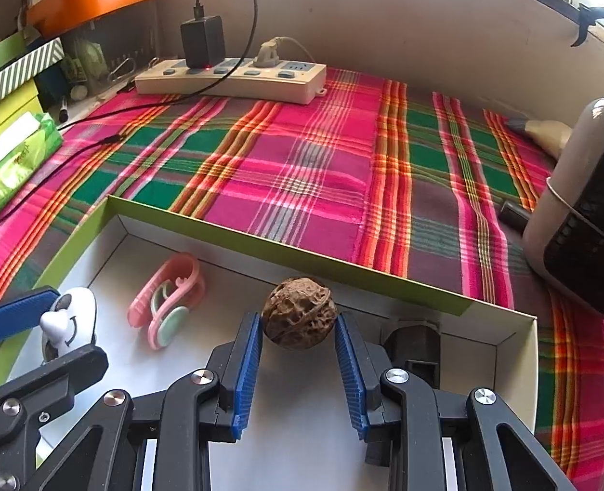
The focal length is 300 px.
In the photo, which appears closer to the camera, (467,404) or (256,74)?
(467,404)

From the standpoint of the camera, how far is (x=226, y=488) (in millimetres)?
91

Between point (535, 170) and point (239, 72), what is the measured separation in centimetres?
35.0

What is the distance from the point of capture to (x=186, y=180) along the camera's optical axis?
0.677ft

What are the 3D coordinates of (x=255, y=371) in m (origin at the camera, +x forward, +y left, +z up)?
(0.097, 0.016, -0.044)

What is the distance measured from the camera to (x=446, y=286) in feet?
0.513

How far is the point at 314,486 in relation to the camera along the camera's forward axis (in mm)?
94

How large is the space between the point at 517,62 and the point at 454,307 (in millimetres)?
392

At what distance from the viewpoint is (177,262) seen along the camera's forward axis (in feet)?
0.461

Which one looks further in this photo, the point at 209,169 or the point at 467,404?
the point at 209,169

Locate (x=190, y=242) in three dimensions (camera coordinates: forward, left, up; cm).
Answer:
(15.0, 5.9, 0.2)

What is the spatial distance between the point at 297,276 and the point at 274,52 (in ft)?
0.961

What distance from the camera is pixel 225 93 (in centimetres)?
30.0

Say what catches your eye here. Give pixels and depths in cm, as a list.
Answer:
- walnut (299, 313): 10.9 cm

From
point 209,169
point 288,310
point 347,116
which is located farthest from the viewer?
point 347,116

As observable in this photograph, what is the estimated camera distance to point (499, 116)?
315mm

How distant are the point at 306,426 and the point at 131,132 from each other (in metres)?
0.308

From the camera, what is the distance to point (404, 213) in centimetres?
19.1
